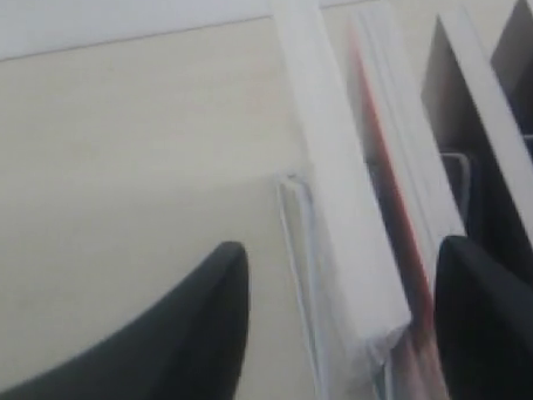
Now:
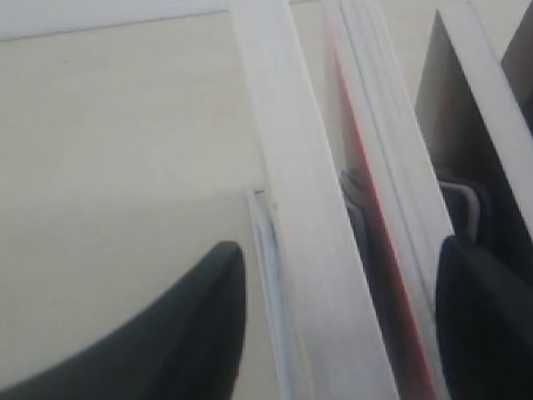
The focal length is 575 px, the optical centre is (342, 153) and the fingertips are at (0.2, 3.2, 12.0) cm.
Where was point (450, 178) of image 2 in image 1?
[449, 150]
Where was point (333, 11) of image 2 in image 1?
[356, 18]
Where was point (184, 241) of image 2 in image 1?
[222, 221]
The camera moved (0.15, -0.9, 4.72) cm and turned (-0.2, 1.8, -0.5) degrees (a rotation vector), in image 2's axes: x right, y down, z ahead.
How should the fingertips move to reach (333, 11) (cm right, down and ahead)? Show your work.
In image 1: (356, 18)
Lens distortion: small
With the camera's turn undone = (356, 18) rotated by (0.2, -1.8, 0.5) degrees = (339, 16)
Disparity in x = 339 - 333 = 6 px, too small to triangulate
Depth ≈ 17.7 cm
Right of the camera = (x - centre x) × depth / focal length = (333 - 342) × 17.7 / 575 = -0.3 cm
Down from the camera = (y - centre y) × depth / focal length = (11 - 153) × 17.7 / 575 = -4.4 cm
From the fingertips = (right, down, depth) - fingertips = (-0.3, -4.4, 17.7) - (0.2, 3.2, 12.0) = (-0.5, -7.6, 5.7) cm
Between the fingers? no
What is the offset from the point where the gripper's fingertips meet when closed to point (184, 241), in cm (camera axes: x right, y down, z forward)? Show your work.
In image 1: (222, 221)
Lens distortion: small
With the camera's turn undone = (222, 221) rotated by (0.2, -1.8, 0.5) degrees = (202, 218)
Disparity in y = 218 - 241 = -23 px
Pixels from centre = 218 - 153 = 65 px
Depth = (focal length × move down - pixels from centre × move ahead) / disparity = (575 × (-0.9) - 65 × 4.72) / (-23) = (-517.5 - 306.8) / (-23) = -824.3 / (-23) = 35.8 cm
Right of the camera = (x - centre x) × depth / focal length = (184 - 342) × 35.8 / 575 = -9.8 cm
Down from the camera = (y - centre y) × depth / focal length = (241 - 153) × 35.8 / 575 = 5.5 cm
From the fingertips = (right, down, depth) - fingertips = (-9.8, 5.5, 35.8) - (0.2, 3.2, 12.0) = (-10.0, 2.3, 23.8) cm
Between the fingers? no
